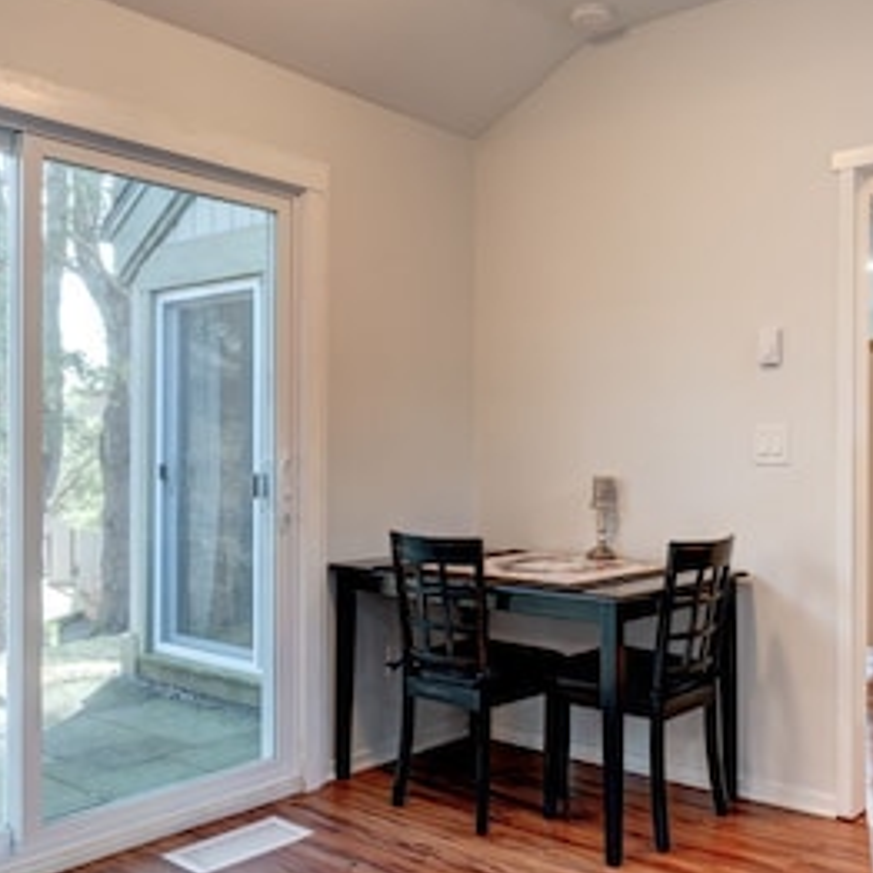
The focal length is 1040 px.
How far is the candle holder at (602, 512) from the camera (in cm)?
388.3
